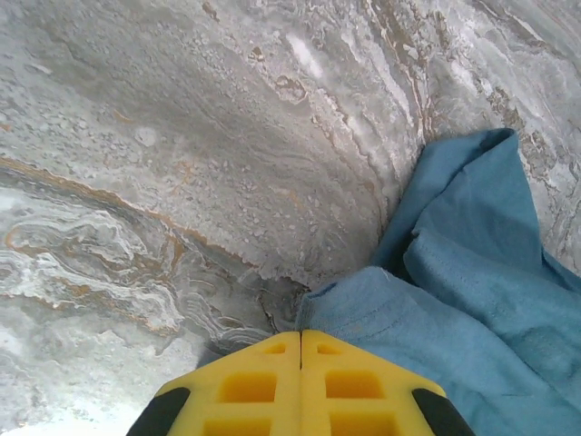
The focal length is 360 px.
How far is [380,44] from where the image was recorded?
260mm

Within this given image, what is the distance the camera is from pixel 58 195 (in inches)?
6.65

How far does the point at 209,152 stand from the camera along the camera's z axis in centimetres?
20.2

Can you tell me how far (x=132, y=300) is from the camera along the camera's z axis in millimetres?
184

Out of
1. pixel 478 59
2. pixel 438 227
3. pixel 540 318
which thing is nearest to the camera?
pixel 540 318

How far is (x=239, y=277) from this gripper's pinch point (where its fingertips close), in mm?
123

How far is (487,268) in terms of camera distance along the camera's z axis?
0.211 m

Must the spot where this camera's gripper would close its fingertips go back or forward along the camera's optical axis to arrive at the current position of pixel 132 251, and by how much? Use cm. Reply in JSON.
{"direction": "forward", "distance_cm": 9.1}

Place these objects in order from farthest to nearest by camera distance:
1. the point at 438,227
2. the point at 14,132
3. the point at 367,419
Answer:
the point at 438,227
the point at 14,132
the point at 367,419

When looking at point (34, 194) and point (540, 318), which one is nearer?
point (34, 194)

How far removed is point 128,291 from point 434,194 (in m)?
0.219

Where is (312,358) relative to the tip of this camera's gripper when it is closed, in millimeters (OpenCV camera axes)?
(2, -5, -18)

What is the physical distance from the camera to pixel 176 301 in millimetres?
195

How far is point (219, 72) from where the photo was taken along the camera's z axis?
20.5 centimetres

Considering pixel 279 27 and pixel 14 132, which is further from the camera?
pixel 279 27

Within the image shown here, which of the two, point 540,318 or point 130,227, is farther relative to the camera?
point 540,318

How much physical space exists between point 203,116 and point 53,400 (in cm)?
16.1

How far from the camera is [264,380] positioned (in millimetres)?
72

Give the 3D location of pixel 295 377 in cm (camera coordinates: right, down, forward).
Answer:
(0.0, 3.0, 6.8)

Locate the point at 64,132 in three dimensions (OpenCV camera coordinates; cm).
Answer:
(-11.1, -4.2, 17.0)

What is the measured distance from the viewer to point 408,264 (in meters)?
0.230

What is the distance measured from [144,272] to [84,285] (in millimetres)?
28

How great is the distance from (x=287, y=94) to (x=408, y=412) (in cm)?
20.2

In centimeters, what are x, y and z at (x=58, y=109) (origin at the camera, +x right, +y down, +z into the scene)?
(-11.3, -5.2, 16.9)

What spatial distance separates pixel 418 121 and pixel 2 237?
272 millimetres

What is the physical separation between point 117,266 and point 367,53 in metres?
0.215

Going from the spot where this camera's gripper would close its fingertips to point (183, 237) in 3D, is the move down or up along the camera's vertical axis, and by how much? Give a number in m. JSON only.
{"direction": "up", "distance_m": 0.025}
